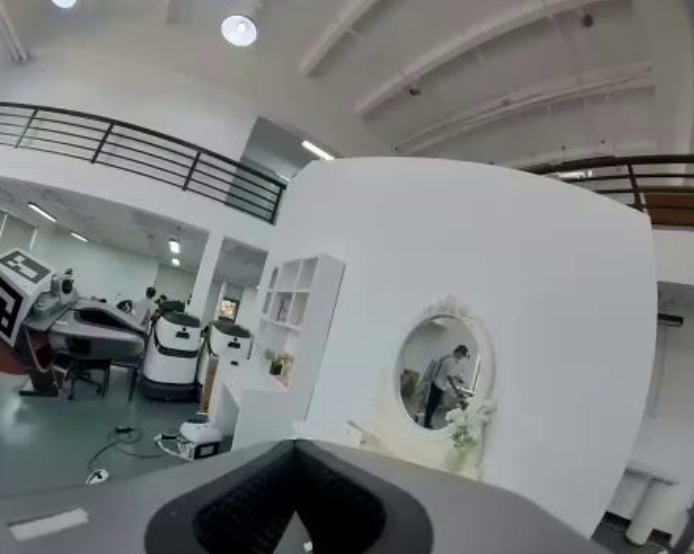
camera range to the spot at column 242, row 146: 381.6 centimetres.
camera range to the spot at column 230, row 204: 354.7 centimetres.
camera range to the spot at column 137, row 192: 258.5 centimetres.
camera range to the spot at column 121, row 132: 239.9 centimetres.
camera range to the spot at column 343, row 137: 482.9 centimetres.
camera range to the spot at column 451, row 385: 111.4 centimetres.
